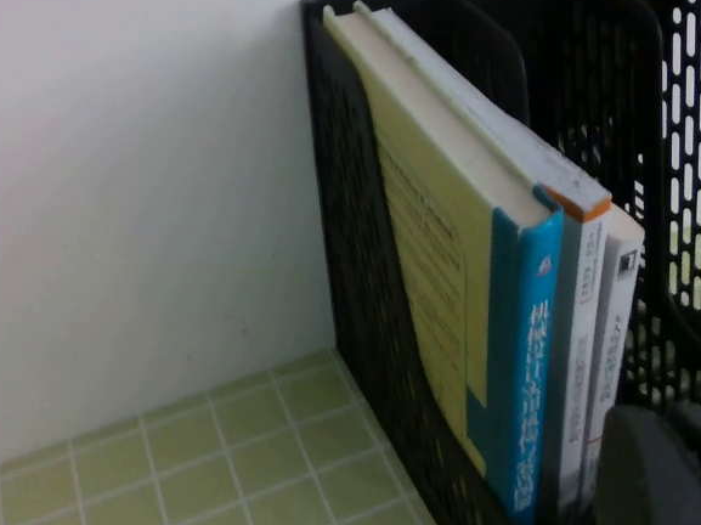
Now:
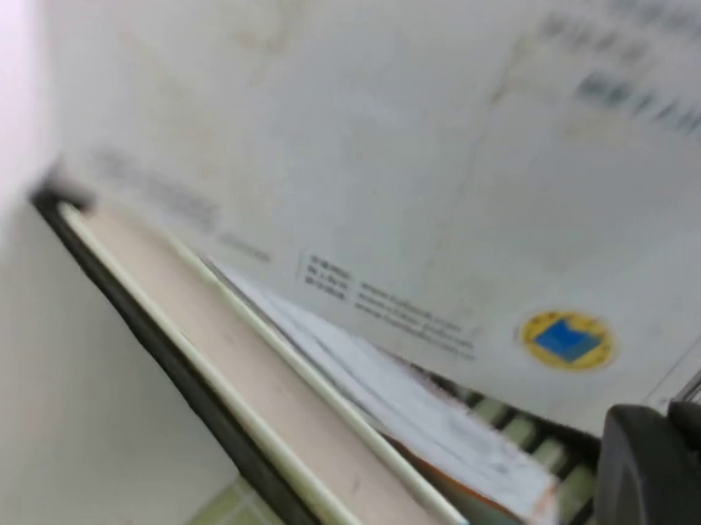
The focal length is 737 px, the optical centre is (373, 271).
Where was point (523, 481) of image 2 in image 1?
[588, 190]
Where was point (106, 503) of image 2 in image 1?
[235, 300]
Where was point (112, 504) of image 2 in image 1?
[238, 305]
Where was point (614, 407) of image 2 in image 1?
on the gripper
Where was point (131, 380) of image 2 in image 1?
[293, 194]
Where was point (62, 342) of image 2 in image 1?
[263, 125]
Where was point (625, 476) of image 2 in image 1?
on the gripper
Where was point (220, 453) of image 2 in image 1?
[329, 311]
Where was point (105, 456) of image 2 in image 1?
[250, 253]
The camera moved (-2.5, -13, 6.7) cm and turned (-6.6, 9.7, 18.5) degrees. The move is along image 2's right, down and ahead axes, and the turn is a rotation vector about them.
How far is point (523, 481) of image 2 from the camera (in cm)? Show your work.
In image 1: (588, 190)
Lens distortion: small
Corrected for the turn = (588, 190) rotated by (6.6, -9.7, -18.5) degrees = (414, 63)
Shift in y = 63 - 481 = -418 px
Pixels from centre = 63 - 271 = -208 px
Depth = (focal length * move down - pixels from centre * move ahead) / shift = (737 * (-13) - (-208) * 6.7) / (-418) = (-9581 - (-1393.6)) / (-418) = -8187.4 / (-418) = 19.6 cm
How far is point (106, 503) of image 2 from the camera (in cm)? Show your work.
In image 1: (235, 300)
Lens distortion: small
Corrected for the turn = (235, 300) rotated by (6.6, -9.7, -18.5) degrees = (106, 281)
Shift in y = 281 - 503 = -222 px
Pixels from centre = 281 - 271 = 10 px
Depth = (focal length * move down - pixels from centre * move ahead) / shift = (737 * (-13) - 10 * 6.7) / (-222) = (-9581 - 67) / (-222) = -9648 / (-222) = 43.5 cm
